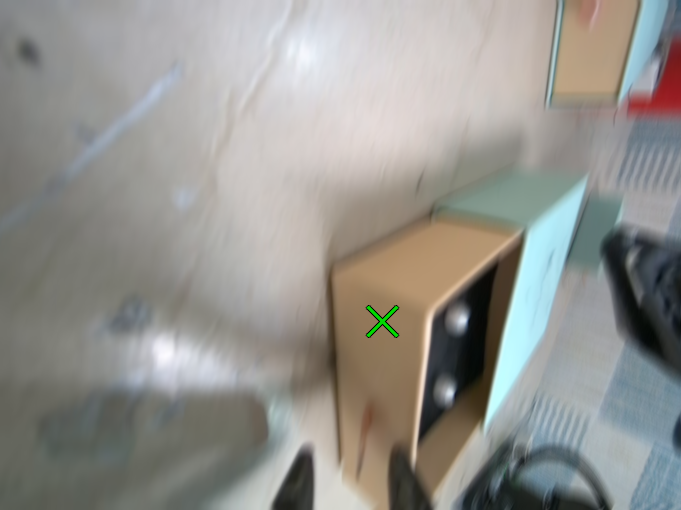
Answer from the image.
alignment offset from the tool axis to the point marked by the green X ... Right 1 cm, up 4 cm.
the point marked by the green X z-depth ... 8 cm.
